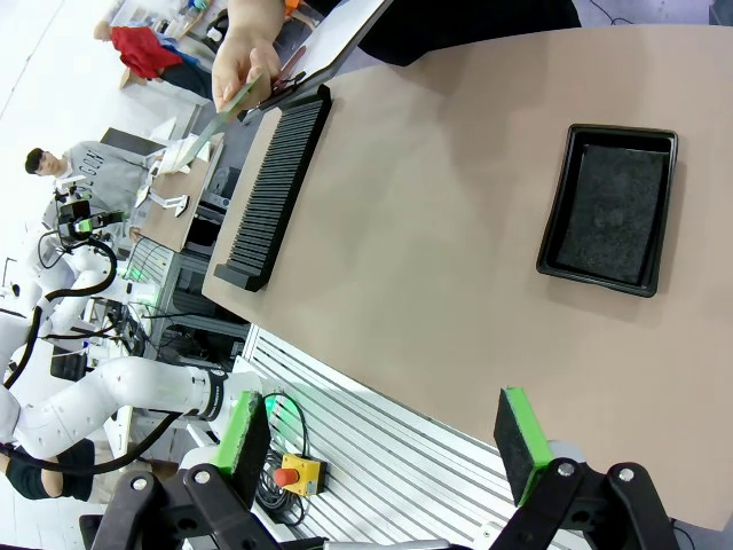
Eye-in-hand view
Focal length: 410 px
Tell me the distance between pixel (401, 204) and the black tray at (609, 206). 12.8 inches
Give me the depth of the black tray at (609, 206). 15.8 inches
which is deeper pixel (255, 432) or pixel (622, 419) pixel (622, 419)
